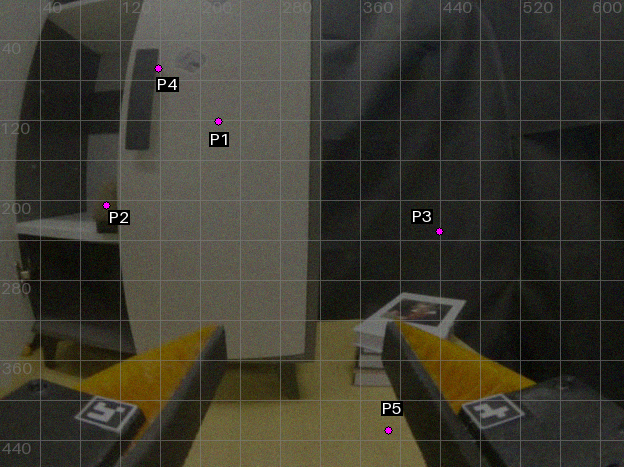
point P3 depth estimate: 102.7 cm
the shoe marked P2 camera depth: 39.0 cm
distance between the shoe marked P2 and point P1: 20.4 cm
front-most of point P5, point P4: Point P4
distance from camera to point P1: 38.1 cm
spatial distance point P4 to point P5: 65.8 cm
